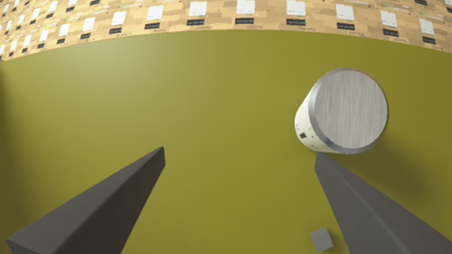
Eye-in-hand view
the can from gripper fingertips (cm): 8.1
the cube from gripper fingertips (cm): 17.0
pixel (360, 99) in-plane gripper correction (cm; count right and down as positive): (+8.8, -4.0)
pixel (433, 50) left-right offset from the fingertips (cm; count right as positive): +28.2
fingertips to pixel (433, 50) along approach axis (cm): 14.4
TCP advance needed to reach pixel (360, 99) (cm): 1.3
